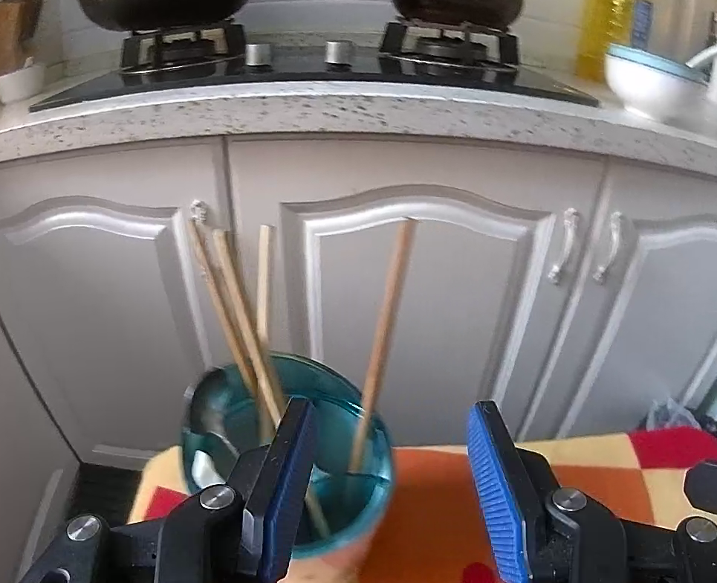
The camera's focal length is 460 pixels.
Tell me how far into the scene the point at (457, 245) sits, measured from the camera. Report lengths in cm.
about 54.1 centimeters
Say the depth of the point at (491, 378). Report lengths in cm.
about 67.5 centimeters
Quick one: depth of the point at (183, 376) in cm?
about 65.7 centimeters
Please tell me whether the point at (299, 409) or the point at (557, 24) is farther from the camera.
the point at (557, 24)
Which is closest to the camera between the point at (566, 42) and the point at (631, 533)?
the point at (631, 533)
How far is the point at (299, 409) away from the point at (631, 533) in cm?
about 8.1 centimeters
